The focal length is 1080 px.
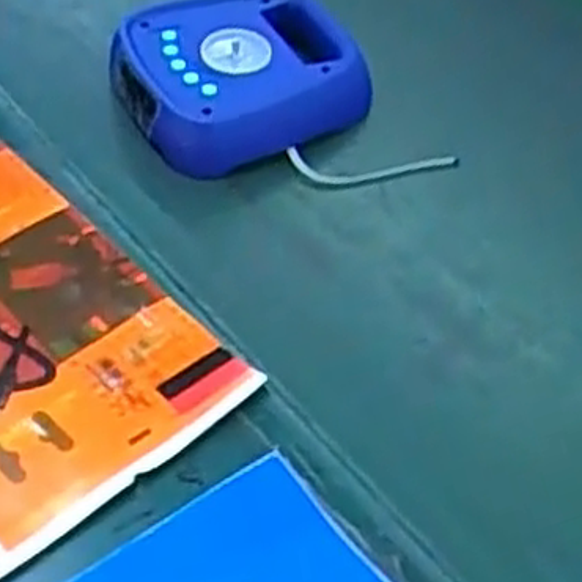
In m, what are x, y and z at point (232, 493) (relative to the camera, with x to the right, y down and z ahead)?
(-0.030, 0.103, 0.559)

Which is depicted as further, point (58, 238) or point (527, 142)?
point (527, 142)

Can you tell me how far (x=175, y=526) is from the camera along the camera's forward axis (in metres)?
0.54

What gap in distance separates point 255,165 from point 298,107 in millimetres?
49

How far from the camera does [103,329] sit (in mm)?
630

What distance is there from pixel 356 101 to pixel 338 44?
41mm

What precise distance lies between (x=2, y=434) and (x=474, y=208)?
1.121ft

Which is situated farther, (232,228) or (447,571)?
(232,228)

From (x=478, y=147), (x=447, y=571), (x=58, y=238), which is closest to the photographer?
(x=447, y=571)

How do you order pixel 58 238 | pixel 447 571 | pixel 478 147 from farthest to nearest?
pixel 478 147 > pixel 58 238 > pixel 447 571

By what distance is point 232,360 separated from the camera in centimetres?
61.6

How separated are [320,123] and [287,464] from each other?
255 mm

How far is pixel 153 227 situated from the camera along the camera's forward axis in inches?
28.34

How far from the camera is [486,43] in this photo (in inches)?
32.41

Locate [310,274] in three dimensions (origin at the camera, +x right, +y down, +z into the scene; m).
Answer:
(0.012, -0.011, 0.677)

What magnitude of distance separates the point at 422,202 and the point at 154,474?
264 millimetres

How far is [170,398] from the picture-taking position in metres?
0.60

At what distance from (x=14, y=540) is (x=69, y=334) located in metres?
0.13

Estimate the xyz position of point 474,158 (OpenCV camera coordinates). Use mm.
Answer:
(126, -93, 758)

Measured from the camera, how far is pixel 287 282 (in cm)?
67.7

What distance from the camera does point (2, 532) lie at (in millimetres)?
544

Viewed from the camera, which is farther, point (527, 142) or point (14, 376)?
point (527, 142)

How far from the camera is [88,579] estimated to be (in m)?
0.52
